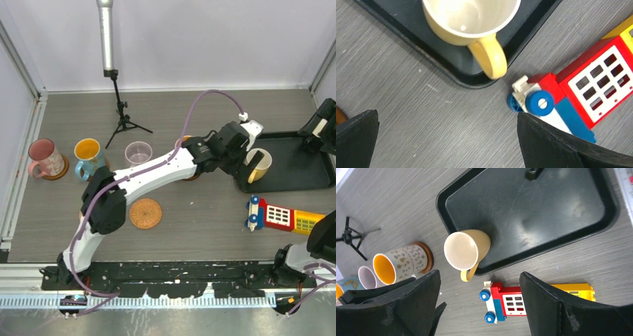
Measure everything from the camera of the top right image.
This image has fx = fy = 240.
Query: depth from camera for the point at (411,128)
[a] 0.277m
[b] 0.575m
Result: a
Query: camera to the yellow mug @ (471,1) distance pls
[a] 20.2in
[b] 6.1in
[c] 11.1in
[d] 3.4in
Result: c
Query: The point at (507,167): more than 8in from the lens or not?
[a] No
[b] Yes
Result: b
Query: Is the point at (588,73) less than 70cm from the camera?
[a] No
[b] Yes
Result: b
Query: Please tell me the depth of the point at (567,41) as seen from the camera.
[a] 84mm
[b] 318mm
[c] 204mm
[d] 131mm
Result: b
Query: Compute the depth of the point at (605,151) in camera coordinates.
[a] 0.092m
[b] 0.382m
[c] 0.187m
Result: a
